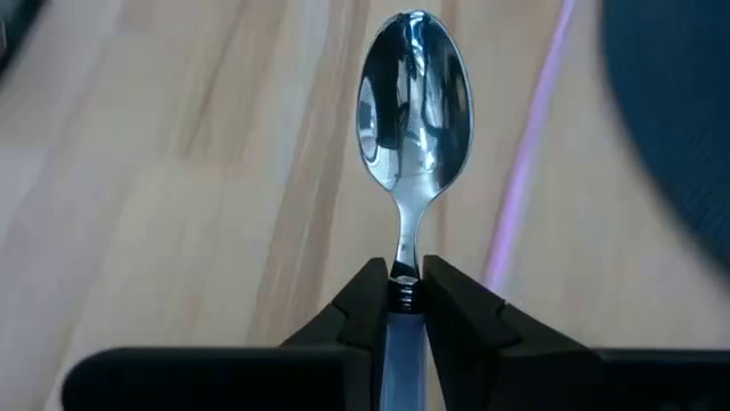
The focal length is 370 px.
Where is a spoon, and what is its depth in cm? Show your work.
Location: (414, 98)
Endpoints: (359, 147), (469, 147)
Span in the image = 469 - 359 = 110 px
Physical span ≈ 3.2 cm
Distance = focal length · physical span / span in the image = 370 · 3.2 / 110 = 10.8 cm
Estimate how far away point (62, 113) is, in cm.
18.0
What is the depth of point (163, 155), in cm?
17.0
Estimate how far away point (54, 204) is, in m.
0.163
